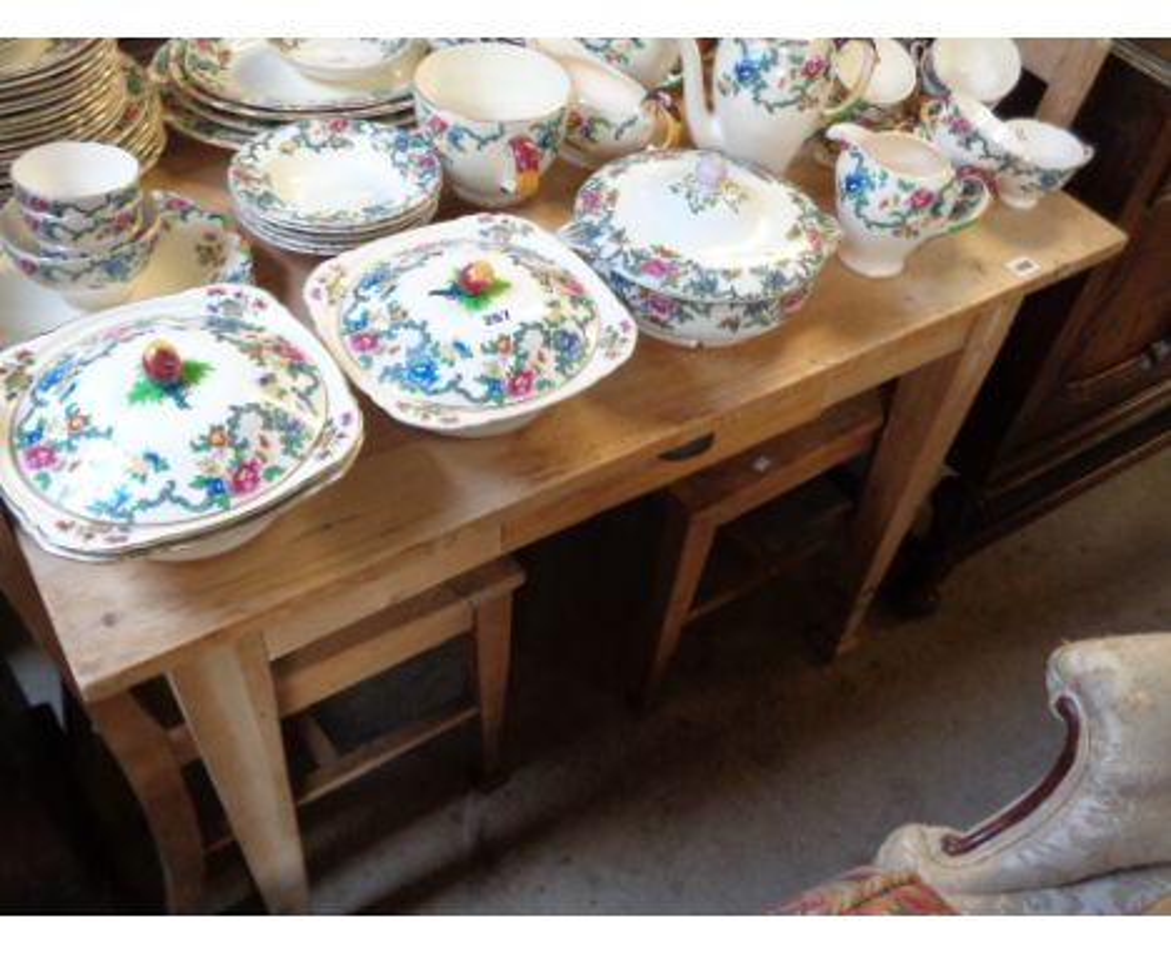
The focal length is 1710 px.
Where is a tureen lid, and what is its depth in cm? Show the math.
Pixel: (701, 226)
Opposite edges: (574, 206), (834, 249)
Span in the image = √((834 - 574)² + (249 - 206)²) = 264 px
Actual span ≈ 21.3 cm
Depth = focal length · actual span / span in the image = 1710 · 21.3 / 264 = 138.0 cm
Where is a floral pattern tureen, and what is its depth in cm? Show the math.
Pixel: (469, 324)
Opposite edges: (311, 311), (634, 334)
Span in the image = √((634 - 311)² + (334 - 311)²) = 324 px
Actual span ≈ 24.3 cm
Depth = focal length · actual span / span in the image = 1710 · 24.3 / 324 = 128.2 cm
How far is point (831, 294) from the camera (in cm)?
147.2
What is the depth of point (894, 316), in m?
1.459
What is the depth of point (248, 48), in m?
1.544
